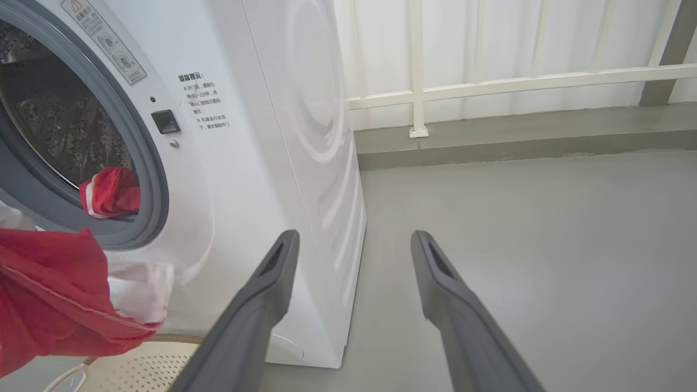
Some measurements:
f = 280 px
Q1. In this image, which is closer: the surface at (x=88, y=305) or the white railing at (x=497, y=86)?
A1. surface at (x=88, y=305)

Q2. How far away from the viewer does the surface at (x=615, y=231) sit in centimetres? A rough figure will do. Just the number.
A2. 62

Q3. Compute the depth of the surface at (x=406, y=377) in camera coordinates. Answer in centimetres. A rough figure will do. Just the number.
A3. 44

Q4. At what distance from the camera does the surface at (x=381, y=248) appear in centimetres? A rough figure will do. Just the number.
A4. 72

